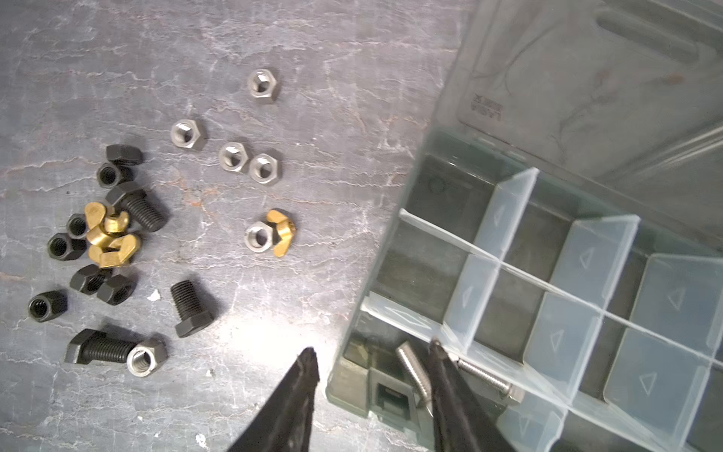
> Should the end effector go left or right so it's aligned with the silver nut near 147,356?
left
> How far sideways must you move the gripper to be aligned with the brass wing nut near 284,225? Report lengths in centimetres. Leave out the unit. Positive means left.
7.5
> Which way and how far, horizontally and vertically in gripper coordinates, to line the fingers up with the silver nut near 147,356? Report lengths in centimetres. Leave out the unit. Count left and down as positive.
(19.8, 11.2)
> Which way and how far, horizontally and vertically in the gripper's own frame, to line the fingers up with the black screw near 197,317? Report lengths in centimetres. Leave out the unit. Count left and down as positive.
(14.3, 7.1)
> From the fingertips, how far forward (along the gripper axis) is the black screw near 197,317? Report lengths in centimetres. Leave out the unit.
8.9
